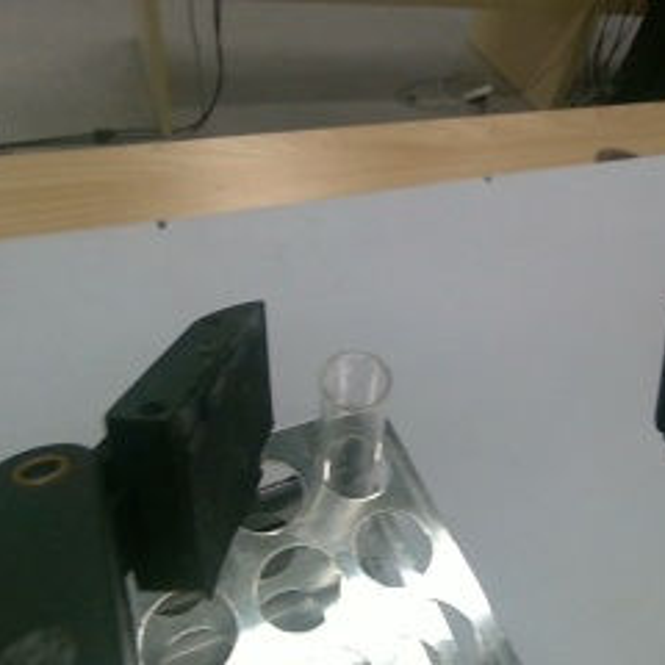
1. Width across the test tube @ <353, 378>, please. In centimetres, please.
Looks like 1.4 centimeters.
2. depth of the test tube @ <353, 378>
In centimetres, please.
It's 12.6 centimeters away.
